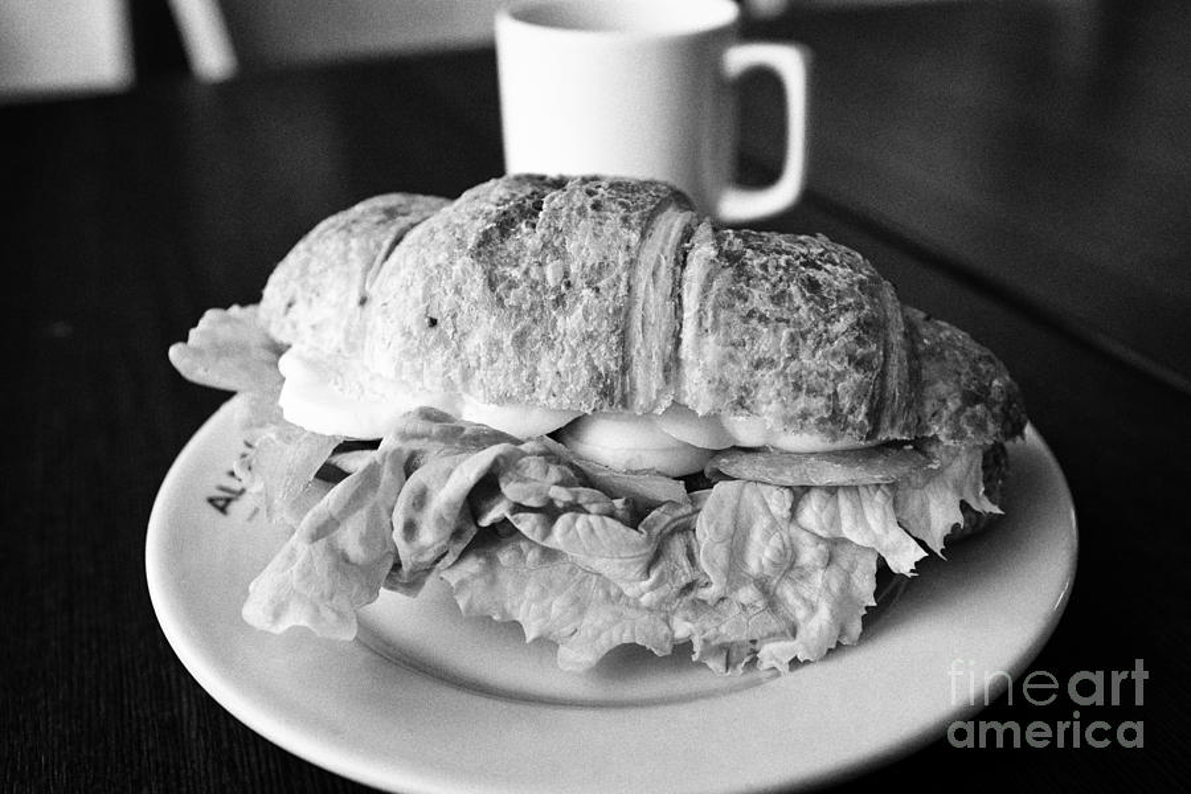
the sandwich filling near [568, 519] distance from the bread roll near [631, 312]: 4.8cm
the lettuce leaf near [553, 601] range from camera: 37.5cm
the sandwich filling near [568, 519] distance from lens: 37.2cm
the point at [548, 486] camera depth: 37.4cm
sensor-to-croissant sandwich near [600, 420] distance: 39.8cm
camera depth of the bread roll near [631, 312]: 38.3cm
